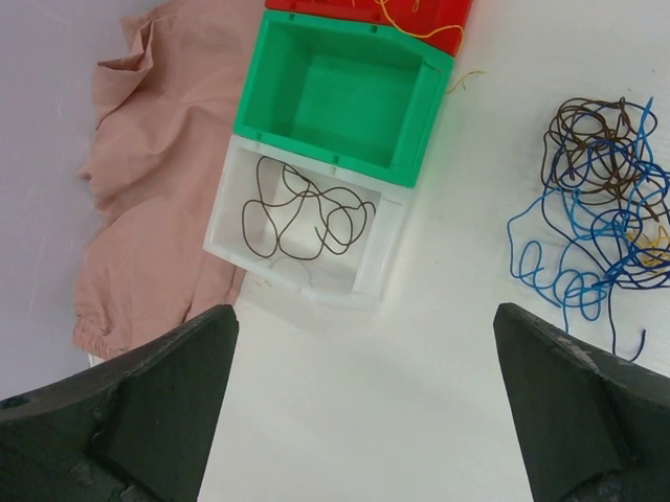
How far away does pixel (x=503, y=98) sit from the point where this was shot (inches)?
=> 15.5 in
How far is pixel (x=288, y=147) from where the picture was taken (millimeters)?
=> 416 mm
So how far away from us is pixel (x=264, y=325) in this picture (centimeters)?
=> 53.2 cm
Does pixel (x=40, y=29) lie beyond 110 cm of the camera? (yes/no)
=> No
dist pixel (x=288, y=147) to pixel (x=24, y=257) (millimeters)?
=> 395 mm
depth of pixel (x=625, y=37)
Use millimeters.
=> 345 mm
